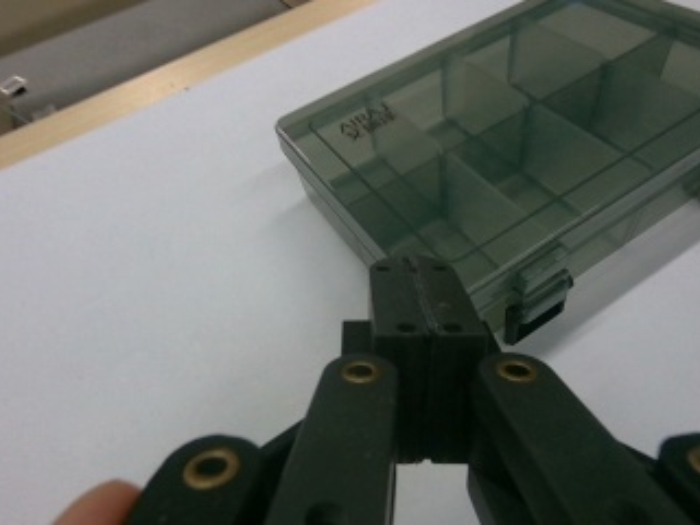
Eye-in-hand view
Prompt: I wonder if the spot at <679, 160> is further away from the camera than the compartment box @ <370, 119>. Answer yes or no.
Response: no

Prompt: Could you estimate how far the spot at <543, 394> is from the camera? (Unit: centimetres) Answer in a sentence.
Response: From where the picture was taken, the spot at <543, 394> is about 6.5 centimetres away.

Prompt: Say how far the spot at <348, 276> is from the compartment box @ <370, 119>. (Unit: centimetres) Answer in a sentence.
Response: Measured point to point, the spot at <348, 276> and the compartment box @ <370, 119> are 7.4 centimetres apart.

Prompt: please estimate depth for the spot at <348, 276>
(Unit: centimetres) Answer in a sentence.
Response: From the lens, the spot at <348, 276> is about 22.1 centimetres away.

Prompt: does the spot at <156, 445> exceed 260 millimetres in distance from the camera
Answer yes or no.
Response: no

